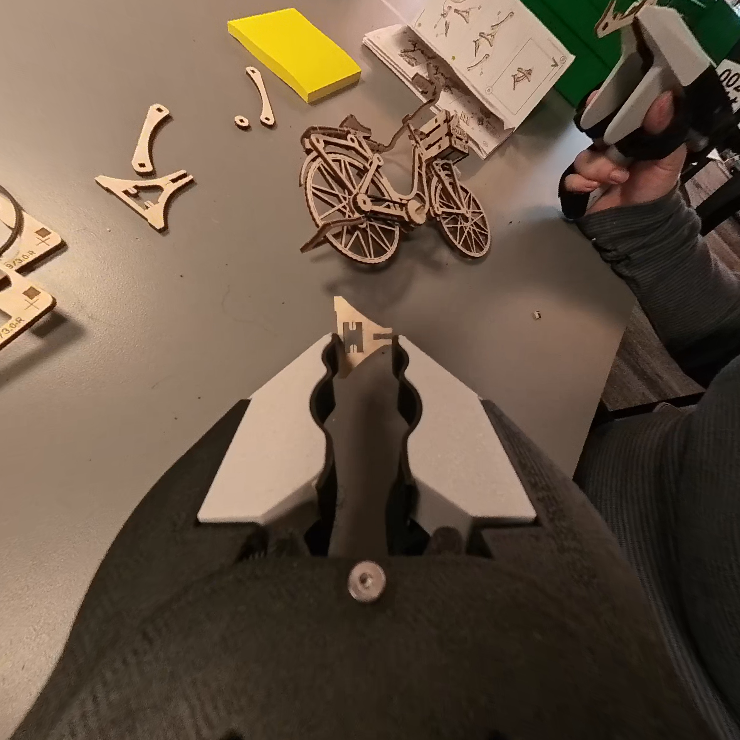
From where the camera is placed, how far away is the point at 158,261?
6.39 inches

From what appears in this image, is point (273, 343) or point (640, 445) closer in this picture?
point (273, 343)

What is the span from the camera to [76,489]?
12.1 cm

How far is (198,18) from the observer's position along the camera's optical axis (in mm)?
233

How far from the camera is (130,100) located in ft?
0.616

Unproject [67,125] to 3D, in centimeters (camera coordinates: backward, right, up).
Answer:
(-16.8, -16.4, 13.3)

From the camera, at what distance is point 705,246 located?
312 millimetres

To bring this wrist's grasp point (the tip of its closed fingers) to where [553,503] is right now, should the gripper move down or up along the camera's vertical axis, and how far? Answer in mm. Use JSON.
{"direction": "down", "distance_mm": 44}

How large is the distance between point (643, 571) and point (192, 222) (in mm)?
359

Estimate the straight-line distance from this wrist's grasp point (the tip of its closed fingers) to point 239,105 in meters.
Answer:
0.205

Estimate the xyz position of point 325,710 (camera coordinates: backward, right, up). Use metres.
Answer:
(-0.038, -0.006, -0.042)

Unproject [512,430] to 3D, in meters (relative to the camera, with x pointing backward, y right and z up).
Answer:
(-0.085, 0.039, -0.017)

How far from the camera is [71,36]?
188mm

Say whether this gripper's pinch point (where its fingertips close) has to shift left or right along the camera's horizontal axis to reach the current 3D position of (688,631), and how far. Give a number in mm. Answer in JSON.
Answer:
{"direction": "right", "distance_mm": 183}

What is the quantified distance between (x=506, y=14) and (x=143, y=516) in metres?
0.526

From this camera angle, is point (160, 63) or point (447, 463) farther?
point (160, 63)

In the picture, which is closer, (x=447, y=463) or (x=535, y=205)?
(x=447, y=463)

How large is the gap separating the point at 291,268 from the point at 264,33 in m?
0.212

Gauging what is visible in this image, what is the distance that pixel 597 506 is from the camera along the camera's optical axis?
0.804 ft

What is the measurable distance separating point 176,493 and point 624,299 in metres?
0.419

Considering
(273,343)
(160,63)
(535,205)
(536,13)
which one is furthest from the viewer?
(536,13)

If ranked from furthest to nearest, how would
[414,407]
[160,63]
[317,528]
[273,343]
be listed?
[160,63] > [273,343] > [317,528] > [414,407]

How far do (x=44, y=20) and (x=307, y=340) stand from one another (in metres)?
0.247

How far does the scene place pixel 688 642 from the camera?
17.6 cm

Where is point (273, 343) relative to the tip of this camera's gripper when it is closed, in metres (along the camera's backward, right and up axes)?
(-0.019, -0.054, 0.000)

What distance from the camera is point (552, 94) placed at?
442 millimetres

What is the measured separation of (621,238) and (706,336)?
13.9 cm
